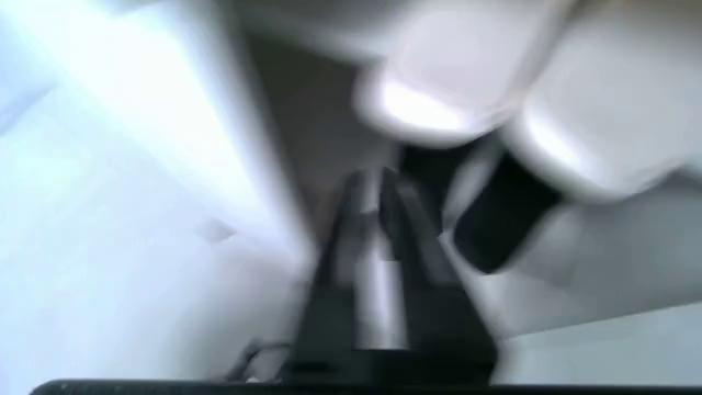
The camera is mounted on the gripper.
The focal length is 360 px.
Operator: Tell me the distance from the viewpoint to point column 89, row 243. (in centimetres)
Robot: 82.6
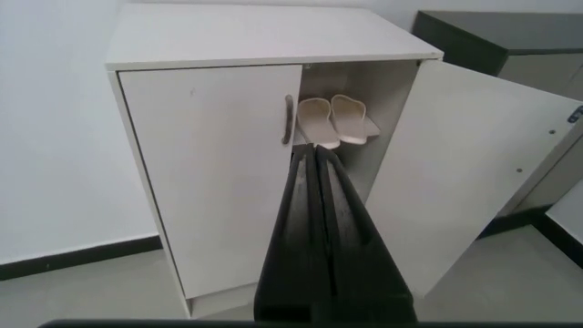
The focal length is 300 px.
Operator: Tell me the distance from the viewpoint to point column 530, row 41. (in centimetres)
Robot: 62.3
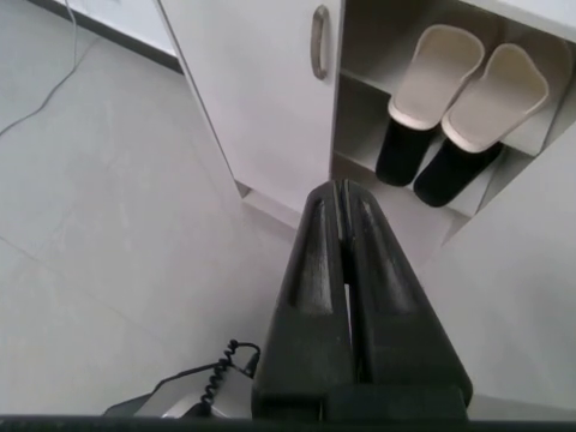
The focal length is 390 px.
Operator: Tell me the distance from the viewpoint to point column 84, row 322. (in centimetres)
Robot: 112.2
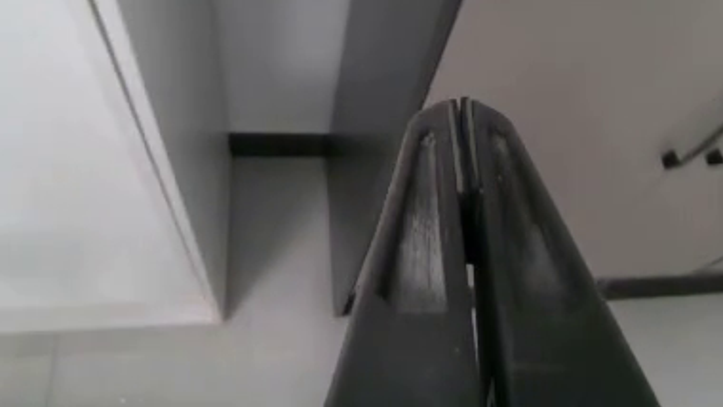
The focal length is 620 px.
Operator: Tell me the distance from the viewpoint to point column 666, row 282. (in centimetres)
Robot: 102.9
